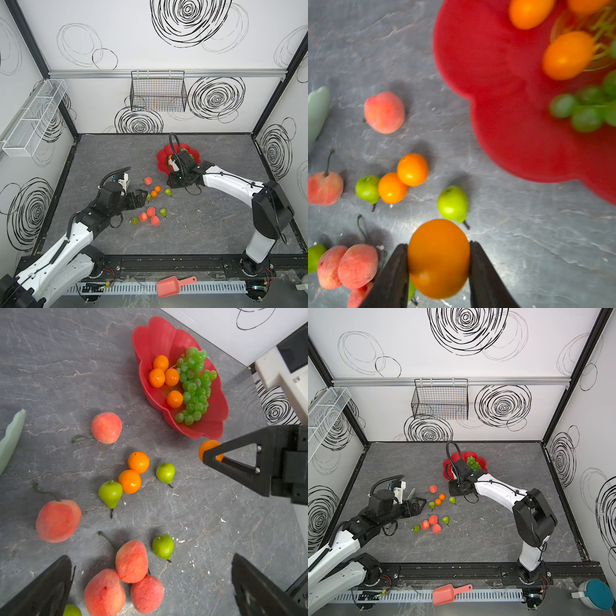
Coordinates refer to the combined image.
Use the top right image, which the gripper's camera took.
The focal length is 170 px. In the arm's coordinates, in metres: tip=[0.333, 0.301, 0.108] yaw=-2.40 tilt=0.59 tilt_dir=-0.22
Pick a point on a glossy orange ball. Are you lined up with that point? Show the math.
Glossy orange ball: at (439, 258)
Spot straight below the gripper: (435, 251)
Error right in the picture ≈ 0.008 m
Error up in the picture ≈ 0.006 m, after correcting for the viewing angle (in raw pixels, the point is below the landing spot)
Picture right, in the arm's axes = (cos(yaw), sin(yaw)) = (cos(-2.40), sin(-2.40)) = (-0.737, -0.675)
Picture up, in the arm's axes = (-sin(yaw), cos(yaw)) = (0.675, -0.737)
Move = error right * picture right + error up * picture up = 0.008 * (-0.737, -0.675) + 0.006 * (0.675, -0.737) = (-0.002, -0.010) m
Target = tip + move = (0.333, 0.301) + (-0.002, -0.010) = (0.331, 0.291) m
Length of the move = sqrt((-0.002)^2 + (-0.010)^2) = 0.010 m
Lined up (within 0.02 m)? 0.010 < 0.02, so yes
